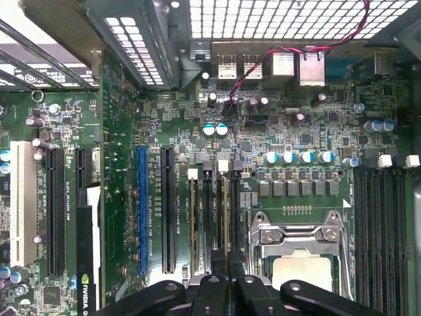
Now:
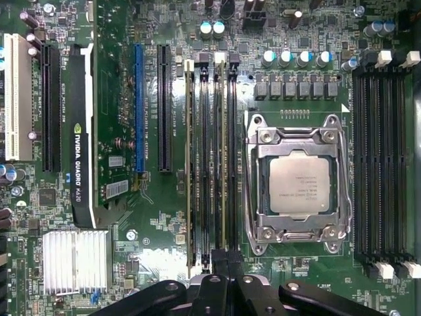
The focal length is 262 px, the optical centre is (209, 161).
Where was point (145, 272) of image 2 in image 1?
out of view
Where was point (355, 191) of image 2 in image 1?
[357, 285]
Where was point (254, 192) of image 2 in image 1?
hidden
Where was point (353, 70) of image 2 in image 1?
[354, 167]
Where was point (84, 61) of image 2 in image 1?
[91, 212]
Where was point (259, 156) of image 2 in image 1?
[262, 256]
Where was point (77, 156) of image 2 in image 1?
[85, 306]
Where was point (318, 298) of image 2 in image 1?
on the gripper
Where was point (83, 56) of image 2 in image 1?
[91, 207]
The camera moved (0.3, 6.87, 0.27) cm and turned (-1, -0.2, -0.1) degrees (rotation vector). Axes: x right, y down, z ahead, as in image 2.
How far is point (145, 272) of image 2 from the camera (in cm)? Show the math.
Match in image 1: out of view, so can't triangulate
Estimated depth ≈ 19.0 cm
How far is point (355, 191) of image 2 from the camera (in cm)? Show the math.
Match in image 1: (357, 285)
Lens distortion: small
Without the rotation = (357, 285) rotated by (1, 0.2, 0.1) degrees = (357, 280)
Disparity in y = 280 - 191 = 89 px
Pixels from centre = 280 - 161 = 119 px
Depth = (focal length × move down - pixels from centre × move ahead) / disparity = (262 × 6.87 - 119 × 0.27) / 89 = (1799.94 - 32.13) / 89 = 1767.81 / 89 = 19.9 cm
